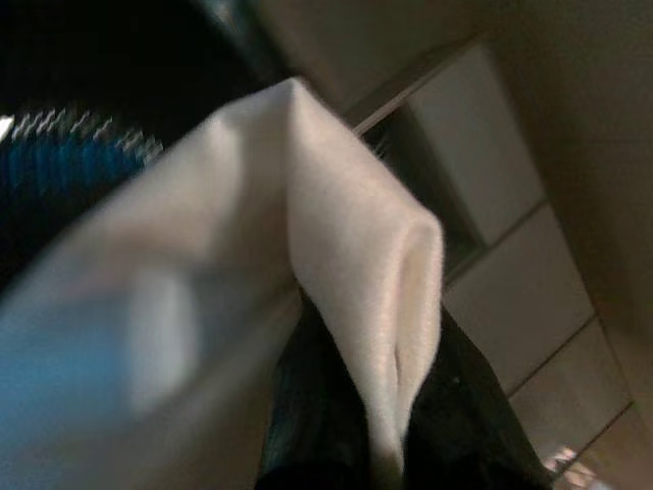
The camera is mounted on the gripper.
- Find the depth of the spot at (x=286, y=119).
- 7.1 centimeters
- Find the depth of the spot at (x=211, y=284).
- 8.7 centimeters
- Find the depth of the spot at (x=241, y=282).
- 8.7 centimeters
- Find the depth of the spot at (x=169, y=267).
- 8.7 centimeters
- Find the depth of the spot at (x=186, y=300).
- 8.8 centimeters
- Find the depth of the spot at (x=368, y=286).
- 6.1 centimeters
